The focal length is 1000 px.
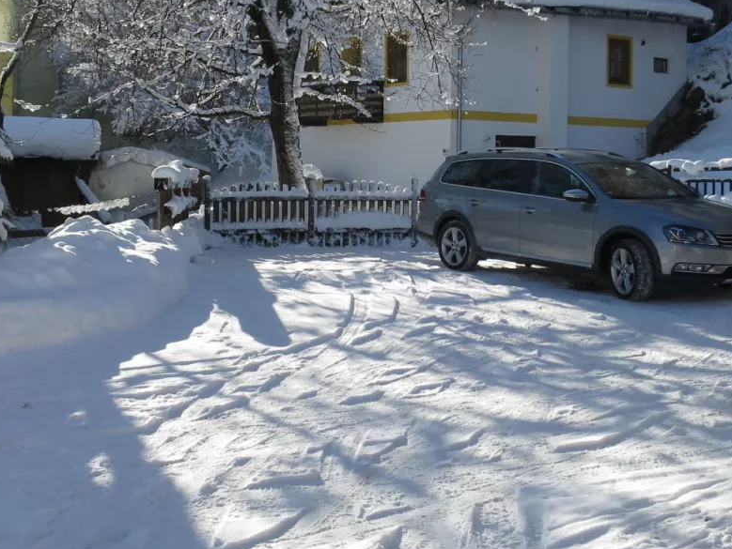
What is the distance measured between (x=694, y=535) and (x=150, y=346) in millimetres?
5847

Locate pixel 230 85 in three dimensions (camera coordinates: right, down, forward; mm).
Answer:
(-4429, -6186, 32258)

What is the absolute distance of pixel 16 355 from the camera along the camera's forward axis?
8.76 metres

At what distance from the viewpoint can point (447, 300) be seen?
38.0 ft

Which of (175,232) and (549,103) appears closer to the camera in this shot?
(175,232)

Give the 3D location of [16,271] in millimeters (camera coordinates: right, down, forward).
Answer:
(-3412, -32, 9677)

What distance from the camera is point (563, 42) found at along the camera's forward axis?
99.4 ft

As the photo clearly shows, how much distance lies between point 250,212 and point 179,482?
43.0 ft

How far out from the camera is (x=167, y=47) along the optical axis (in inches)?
786

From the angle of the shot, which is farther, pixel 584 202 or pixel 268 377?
pixel 584 202

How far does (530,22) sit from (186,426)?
25609 millimetres

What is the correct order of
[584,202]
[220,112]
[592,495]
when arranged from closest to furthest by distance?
[592,495], [584,202], [220,112]

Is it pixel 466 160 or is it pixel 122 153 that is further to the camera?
pixel 122 153

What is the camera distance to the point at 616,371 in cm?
803

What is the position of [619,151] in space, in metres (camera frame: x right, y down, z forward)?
(8.24, -4.03, 32.60)

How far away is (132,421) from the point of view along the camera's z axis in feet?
23.0

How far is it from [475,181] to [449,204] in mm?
516

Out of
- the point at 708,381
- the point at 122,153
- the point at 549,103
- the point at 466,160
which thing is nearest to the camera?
the point at 708,381

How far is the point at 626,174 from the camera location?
1264 centimetres

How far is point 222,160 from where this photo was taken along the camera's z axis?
1536 inches

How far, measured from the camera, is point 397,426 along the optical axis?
22.1ft

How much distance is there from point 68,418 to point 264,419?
4.59 feet

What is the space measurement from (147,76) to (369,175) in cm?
774
